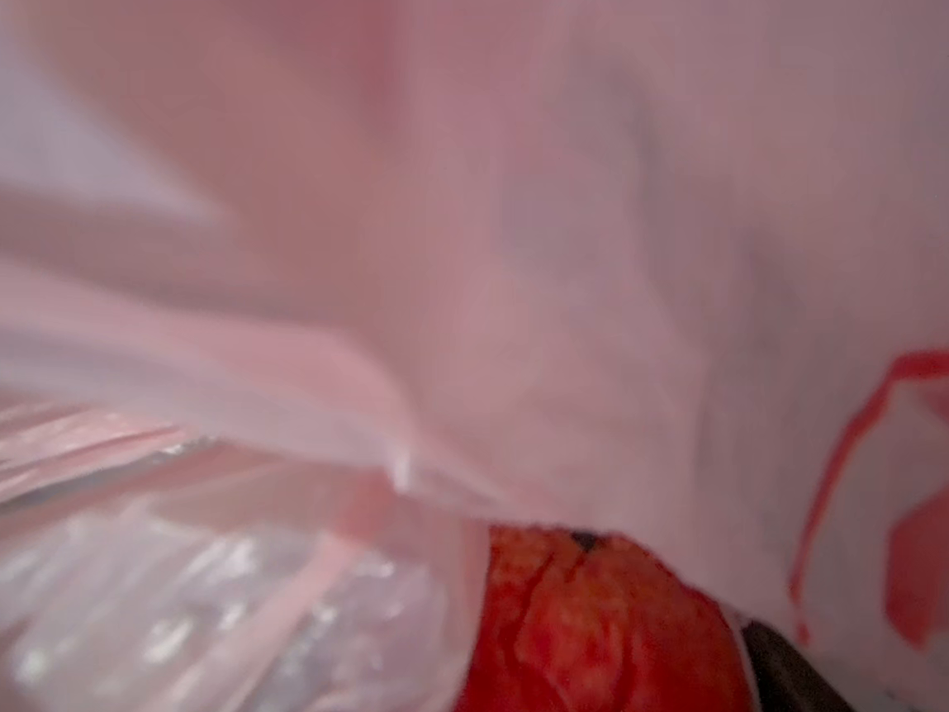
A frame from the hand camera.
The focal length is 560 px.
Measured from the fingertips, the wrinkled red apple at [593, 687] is 0.8 inches away.
